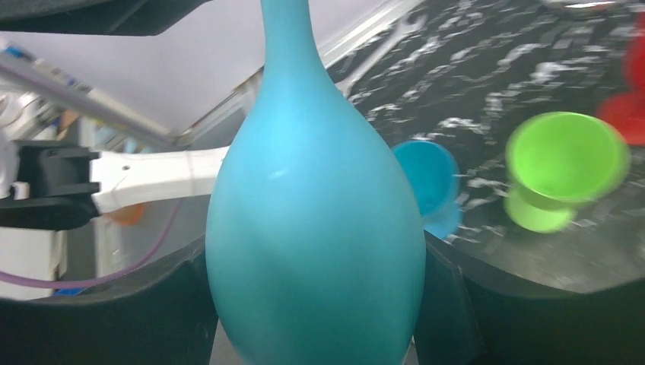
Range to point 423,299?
96 mm

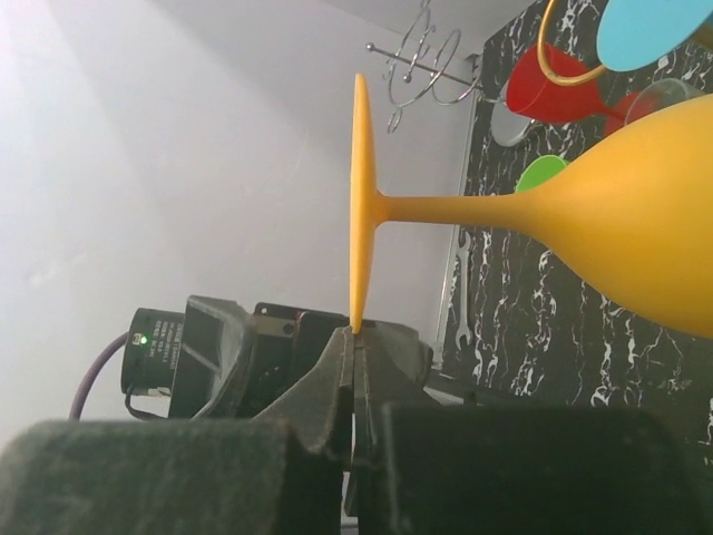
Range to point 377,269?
1016 mm

